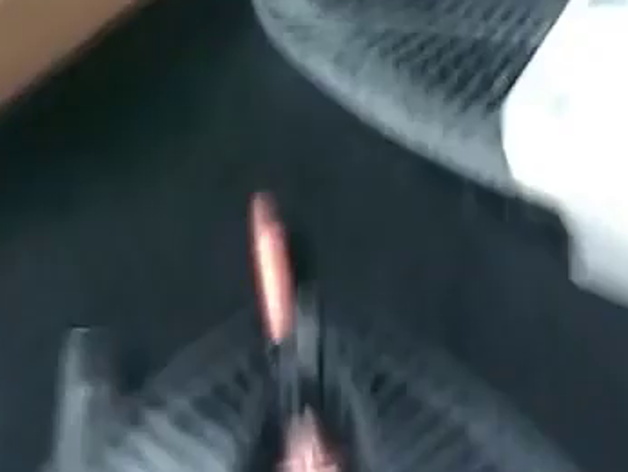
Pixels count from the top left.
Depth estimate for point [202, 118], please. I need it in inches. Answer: 8.9 inches.
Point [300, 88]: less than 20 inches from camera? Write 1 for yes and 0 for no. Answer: 1
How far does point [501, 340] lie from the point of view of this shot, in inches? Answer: 8.1 inches.
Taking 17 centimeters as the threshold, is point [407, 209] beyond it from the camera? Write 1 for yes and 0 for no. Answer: 1
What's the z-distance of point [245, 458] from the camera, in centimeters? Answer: 9.9 centimeters.
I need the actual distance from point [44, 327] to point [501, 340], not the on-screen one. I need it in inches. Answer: 4.6 inches.
